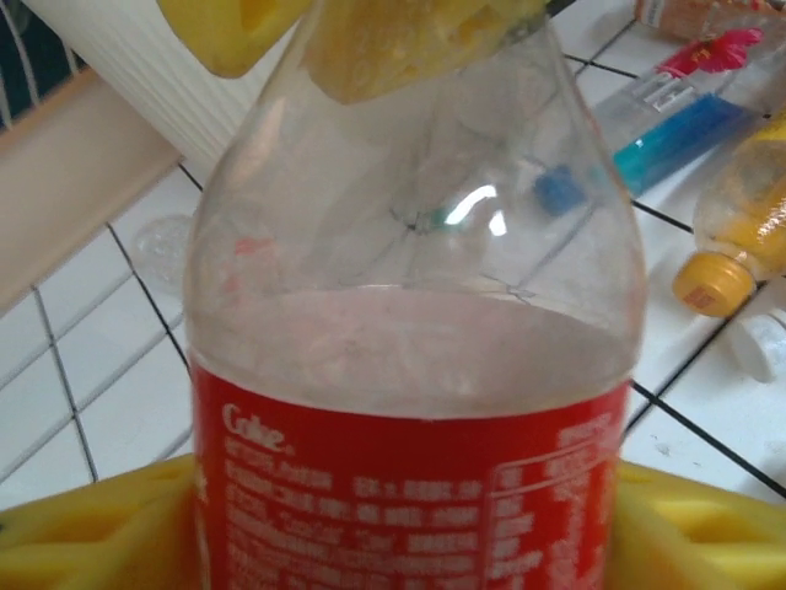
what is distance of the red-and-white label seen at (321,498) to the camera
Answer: 5.4 cm, roughly.
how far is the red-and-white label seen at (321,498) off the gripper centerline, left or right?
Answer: About 0.9 cm to the left, I think.
